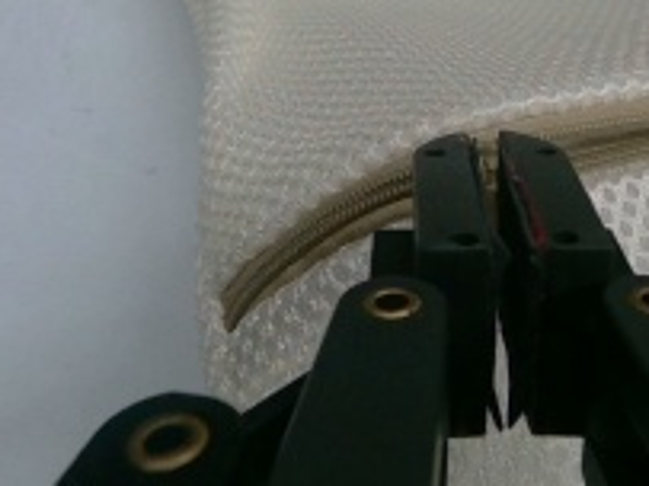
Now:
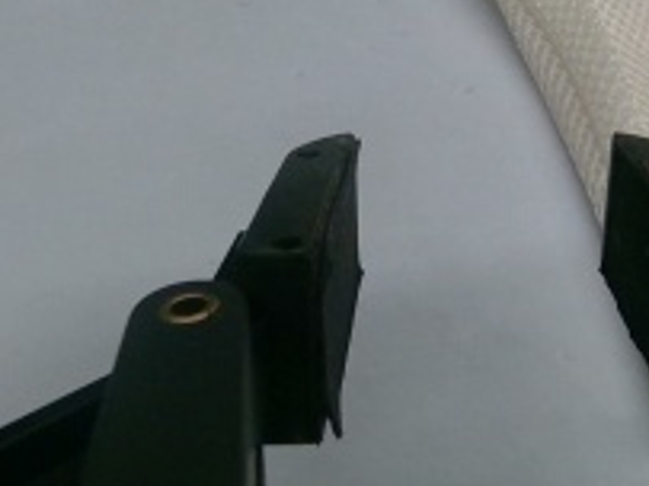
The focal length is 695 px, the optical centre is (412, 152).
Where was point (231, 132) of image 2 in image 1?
out of view
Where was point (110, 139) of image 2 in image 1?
out of view
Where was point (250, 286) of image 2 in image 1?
on the gripper
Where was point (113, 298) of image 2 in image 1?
out of view
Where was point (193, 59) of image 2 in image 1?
out of view
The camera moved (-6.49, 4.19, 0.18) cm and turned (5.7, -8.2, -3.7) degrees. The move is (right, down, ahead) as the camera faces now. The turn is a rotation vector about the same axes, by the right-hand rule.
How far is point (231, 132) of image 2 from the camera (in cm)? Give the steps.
Same point in image 1: out of view, so can't triangulate
Estimated depth: about 19.1 cm
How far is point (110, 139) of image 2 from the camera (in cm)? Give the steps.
Same point in image 1: out of view, so can't triangulate
Estimated depth: about 18.7 cm
